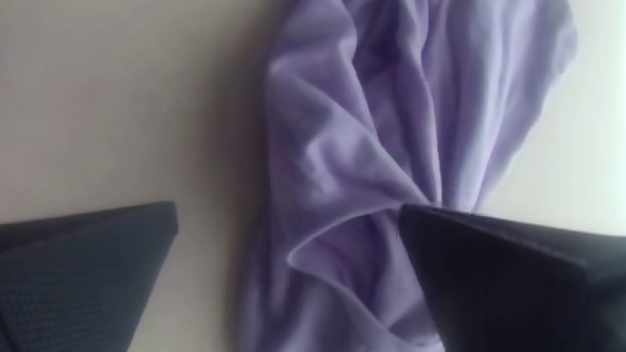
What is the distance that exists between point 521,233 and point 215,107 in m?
0.169

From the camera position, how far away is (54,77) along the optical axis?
0.546ft

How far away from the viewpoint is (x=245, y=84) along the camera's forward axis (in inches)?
8.01

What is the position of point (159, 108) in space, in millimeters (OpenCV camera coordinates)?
(-81, -34, 189)

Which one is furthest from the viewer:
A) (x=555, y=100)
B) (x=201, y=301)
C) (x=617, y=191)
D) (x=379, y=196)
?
(x=617, y=191)

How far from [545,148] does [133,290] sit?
1.080 feet

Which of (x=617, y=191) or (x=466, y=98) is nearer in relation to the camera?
(x=466, y=98)

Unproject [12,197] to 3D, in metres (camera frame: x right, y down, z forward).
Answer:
(-0.163, 0.019, 0.163)

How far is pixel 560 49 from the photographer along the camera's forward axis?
0.883ft

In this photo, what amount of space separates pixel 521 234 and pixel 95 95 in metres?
0.197

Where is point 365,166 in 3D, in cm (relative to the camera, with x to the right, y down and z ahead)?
(2.3, -0.4, 16.6)

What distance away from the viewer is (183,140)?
19.4cm

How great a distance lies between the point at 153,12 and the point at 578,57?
0.391 metres

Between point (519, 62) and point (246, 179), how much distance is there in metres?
0.234

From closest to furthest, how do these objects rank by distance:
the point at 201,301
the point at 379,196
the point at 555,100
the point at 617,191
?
1. the point at 379,196
2. the point at 201,301
3. the point at 555,100
4. the point at 617,191

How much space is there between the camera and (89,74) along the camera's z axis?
0.569 feet

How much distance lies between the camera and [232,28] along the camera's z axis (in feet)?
0.650

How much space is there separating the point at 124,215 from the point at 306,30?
5.37 inches

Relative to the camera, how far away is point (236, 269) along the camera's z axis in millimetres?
209

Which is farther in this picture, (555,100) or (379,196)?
(555,100)

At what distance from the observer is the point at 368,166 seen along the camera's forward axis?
16.7 centimetres

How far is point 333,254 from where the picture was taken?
172 mm
